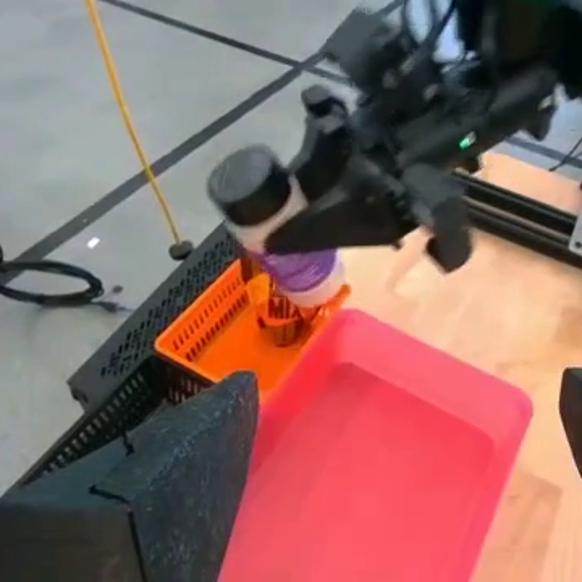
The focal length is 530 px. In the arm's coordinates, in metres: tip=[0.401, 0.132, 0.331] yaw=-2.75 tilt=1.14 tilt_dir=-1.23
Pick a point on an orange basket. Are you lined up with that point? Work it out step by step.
Orange basket: at (210, 320)
Where the gripper would land if lowered vertically: below the image
Error right in the image ≈ -0.119 m
Error up in the image ≈ 0.268 m
Image right, in the arm's axes = (cos(yaw), sin(yaw)) = (cos(-2.75), sin(-2.75)) = (-0.924, -0.382)
Image up, in the arm's axes = (-sin(yaw), cos(yaw)) = (0.382, -0.924)
Move = error right × image right + error up × image up = -0.119 × (-0.924, -0.382) + 0.268 × (0.382, -0.924) = (0.212, -0.202) m
Target = tip + move = (0.401, 0.132) + (0.212, -0.202) = (0.613, -0.070) m
Length of the move = √(0.212² + (-0.202)²) = 0.293 m
Lined up (within 0.02 m)? 0.293 ≥ 0.02, so no
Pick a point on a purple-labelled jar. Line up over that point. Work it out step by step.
Purple-labelled jar: at (296, 267)
Where the gripper would land if lowered vertically: below the image
Error right in the image ≈ -0.036 m
Error up in the image ≈ 0.194 m
Image right, in the arm's axes = (cos(yaw), sin(yaw)) = (cos(-2.75), sin(-2.75)) = (-0.924, -0.382)
Image up, in the arm's axes = (-sin(yaw), cos(yaw)) = (0.382, -0.924)
Move = error right × image right + error up × image up = -0.036 × (-0.924, -0.382) + 0.194 × (0.382, -0.924) = (0.107, -0.166) m
Target = tip + move = (0.401, 0.132) + (0.107, -0.166) = (0.508, -0.034) m
Length of the move = √(0.107² + (-0.166)²) = 0.197 m
Lined up before moving (within 0.02 m)? 0.197 ≥ 0.02, so no
